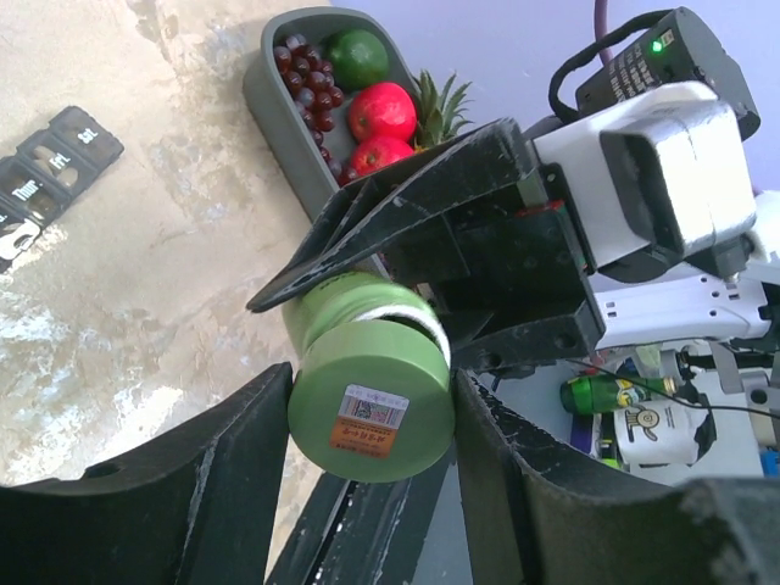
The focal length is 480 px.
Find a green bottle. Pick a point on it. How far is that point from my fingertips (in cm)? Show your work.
Where the fingertips would meet: at (371, 375), depth ~ 14.8 cm
Green bottle: at (591, 395), depth ~ 87.2 cm
Forward = object depth - fingertip depth = 87.2 - 14.8 = 72.4 cm
Right of the fingertips ~ 36.6 cm
Down from the fingertips ~ 15.8 cm
Distance = sqrt(forward**2 + right**2 + down**2) = sqrt(72.4**2 + 36.6**2 + 15.8**2) = 82.6 cm
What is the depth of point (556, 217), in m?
0.180
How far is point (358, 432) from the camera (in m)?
0.135
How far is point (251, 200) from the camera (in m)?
0.437
